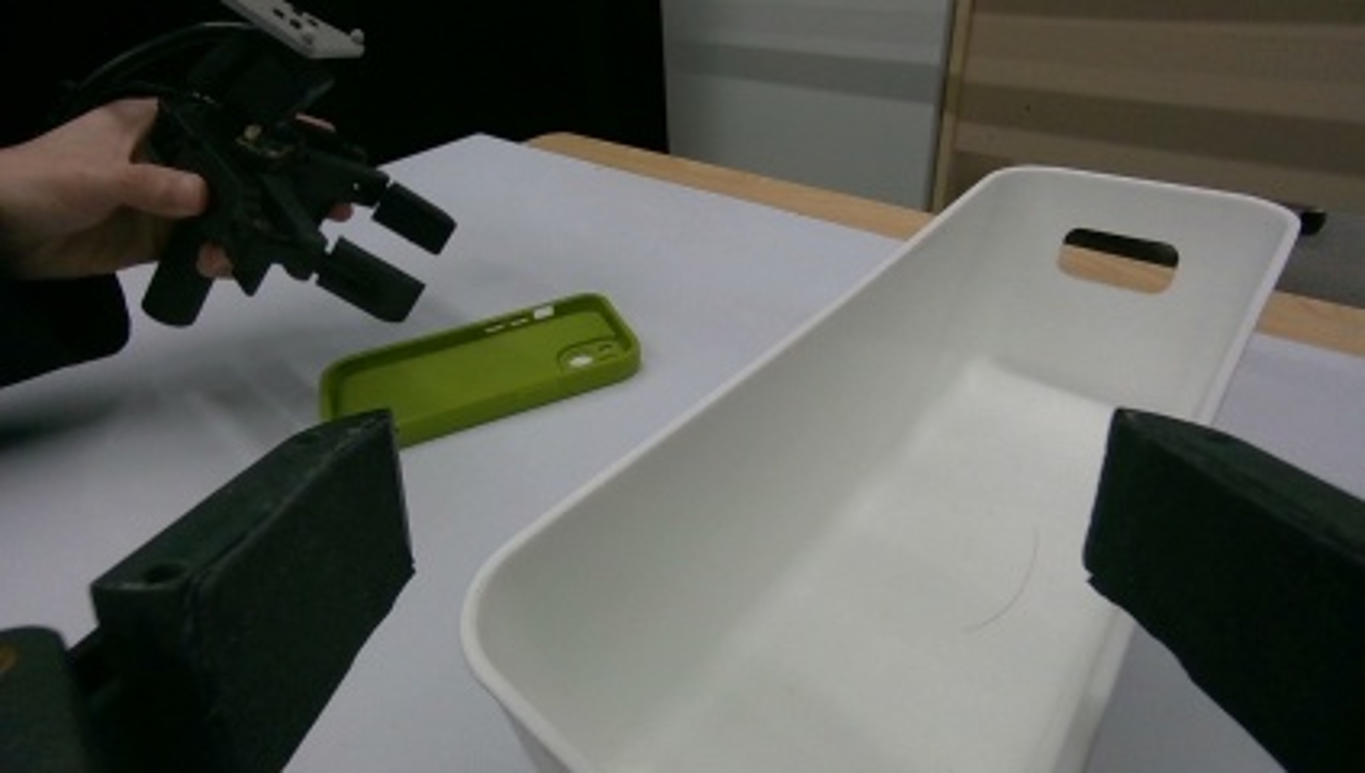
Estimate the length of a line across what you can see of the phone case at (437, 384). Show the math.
Physical size ≈ 15.4 cm
Edge pixels: (324, 415), (632, 332)
Apparent size = √((632 - 324)² + (415 - 332)²) = 319 px
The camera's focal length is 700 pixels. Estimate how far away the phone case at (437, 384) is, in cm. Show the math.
Distance = focal length · physical size / apparent size = 700 · 15.4 / 319 = 33.8 cm
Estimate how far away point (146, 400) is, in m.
0.363
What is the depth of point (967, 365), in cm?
31.2
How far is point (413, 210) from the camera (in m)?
0.387
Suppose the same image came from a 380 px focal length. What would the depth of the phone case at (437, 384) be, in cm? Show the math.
Distance = focal length · physical size / apparent size = 380 · 15.4 / 319 = 18.3 cm
